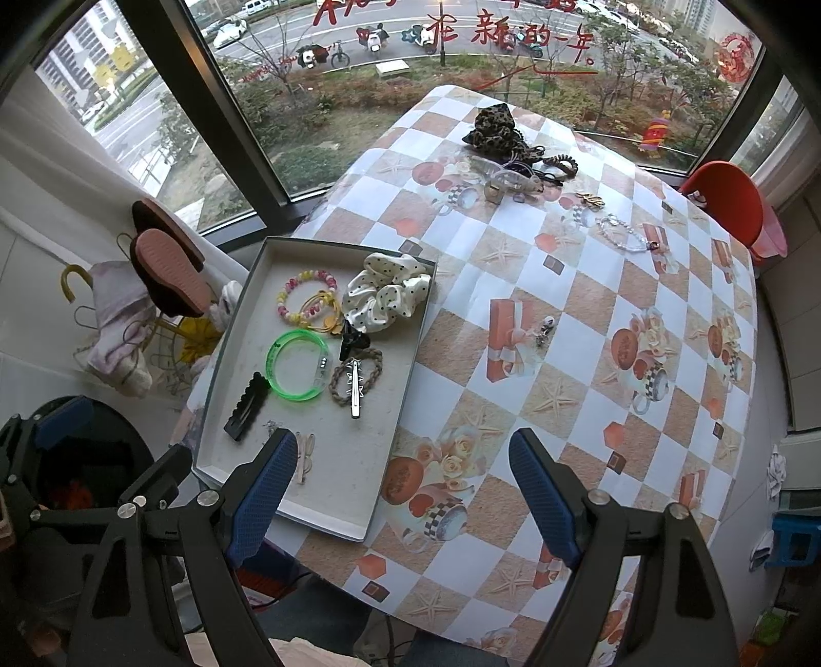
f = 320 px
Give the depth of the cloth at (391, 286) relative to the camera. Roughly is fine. The depth is 31 centimetres.
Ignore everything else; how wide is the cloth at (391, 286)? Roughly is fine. roughly 9 centimetres
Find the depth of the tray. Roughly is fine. Roughly 30 centimetres.
